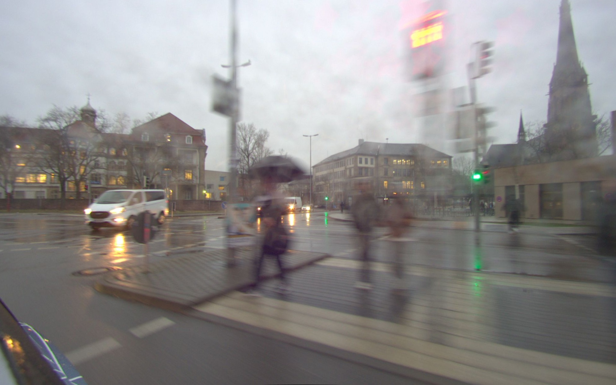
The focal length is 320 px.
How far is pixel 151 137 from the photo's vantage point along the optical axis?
205ft

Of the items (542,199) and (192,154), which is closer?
(542,199)

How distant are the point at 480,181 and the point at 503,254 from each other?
16438 mm

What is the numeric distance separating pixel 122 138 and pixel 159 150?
7041mm

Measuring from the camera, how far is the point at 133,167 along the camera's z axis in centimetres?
7069

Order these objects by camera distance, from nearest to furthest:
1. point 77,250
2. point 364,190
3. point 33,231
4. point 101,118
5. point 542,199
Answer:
point 364,190, point 77,250, point 33,231, point 542,199, point 101,118

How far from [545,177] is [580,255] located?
2812 centimetres

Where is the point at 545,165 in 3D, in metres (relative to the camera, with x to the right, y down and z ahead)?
(19.77, -2.07, 26.17)

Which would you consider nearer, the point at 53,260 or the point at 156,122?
the point at 53,260

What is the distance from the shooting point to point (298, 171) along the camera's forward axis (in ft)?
16.6

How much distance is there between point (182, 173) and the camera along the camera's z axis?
7700cm

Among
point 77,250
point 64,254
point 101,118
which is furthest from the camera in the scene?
point 101,118

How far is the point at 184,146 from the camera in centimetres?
7656

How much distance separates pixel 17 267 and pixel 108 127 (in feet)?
197

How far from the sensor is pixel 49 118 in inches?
2336

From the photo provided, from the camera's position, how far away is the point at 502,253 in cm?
2922

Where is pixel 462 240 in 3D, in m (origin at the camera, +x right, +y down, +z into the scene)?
(2.89, 0.86, 5.81)

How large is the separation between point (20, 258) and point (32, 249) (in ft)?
6.27

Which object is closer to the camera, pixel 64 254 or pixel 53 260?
pixel 53 260

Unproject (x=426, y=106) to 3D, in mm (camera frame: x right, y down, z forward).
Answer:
(1252, -840, 3254)

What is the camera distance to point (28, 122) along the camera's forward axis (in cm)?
5672

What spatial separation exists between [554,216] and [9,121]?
76834 mm

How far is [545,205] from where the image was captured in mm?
26471
